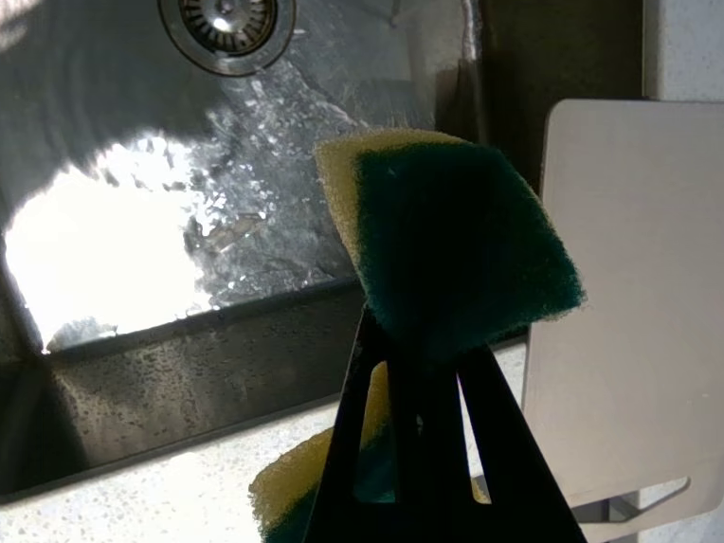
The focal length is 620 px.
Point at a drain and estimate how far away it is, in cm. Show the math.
Location: (228, 26)
Opposite edges: (168, 32), (291, 32)
Apparent size = 291 - 168 = 123 px
True size: about 10.6 cm
Depth = focal length * true size / apparent size = 620 * 10.6 / 123 = 53.4 cm
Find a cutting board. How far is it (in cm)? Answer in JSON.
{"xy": [666, 172], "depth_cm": 45.3}
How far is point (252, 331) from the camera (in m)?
0.560
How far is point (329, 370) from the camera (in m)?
0.467
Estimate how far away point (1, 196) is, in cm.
49.3
